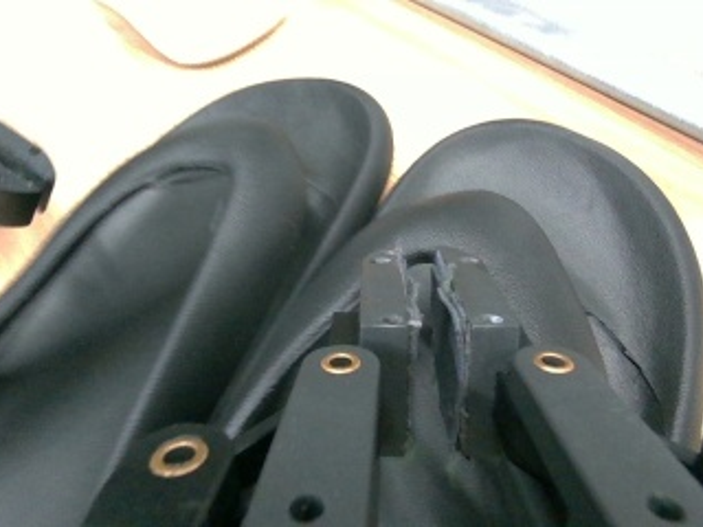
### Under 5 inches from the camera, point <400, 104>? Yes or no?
No.

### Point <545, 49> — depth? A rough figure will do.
8 inches.

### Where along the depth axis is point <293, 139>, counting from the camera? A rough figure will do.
8 inches.

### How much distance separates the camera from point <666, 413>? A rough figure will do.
4 inches.

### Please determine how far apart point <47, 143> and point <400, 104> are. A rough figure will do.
8 inches.

